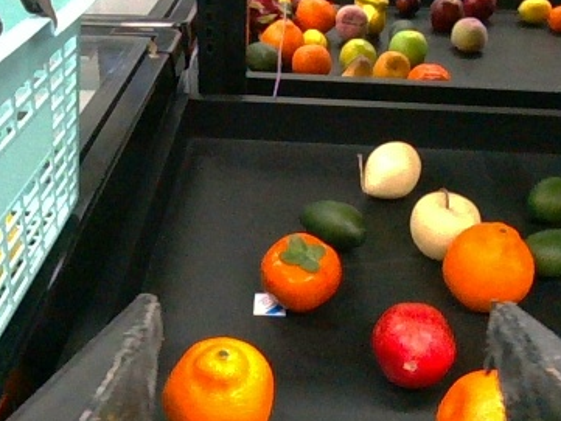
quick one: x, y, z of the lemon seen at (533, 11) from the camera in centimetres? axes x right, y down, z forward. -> (69.9, -46.7, 162.4)
